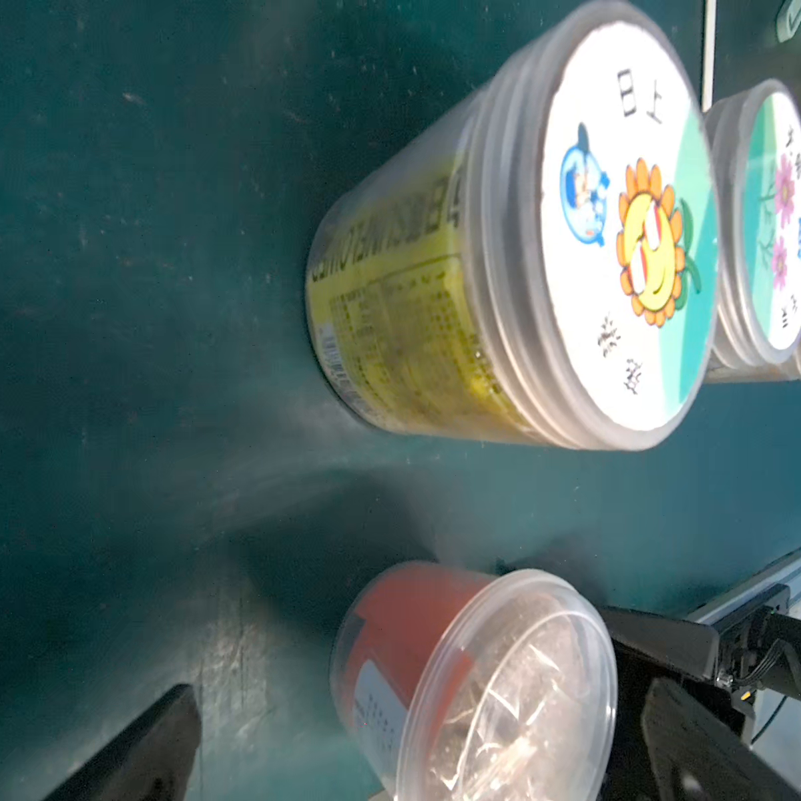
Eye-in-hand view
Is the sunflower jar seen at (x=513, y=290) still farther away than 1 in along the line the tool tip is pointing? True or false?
false
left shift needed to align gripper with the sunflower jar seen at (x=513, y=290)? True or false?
false
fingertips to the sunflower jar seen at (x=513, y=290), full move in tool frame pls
right by 0.6 in, up by 2.9 in and forward by 0.5 in
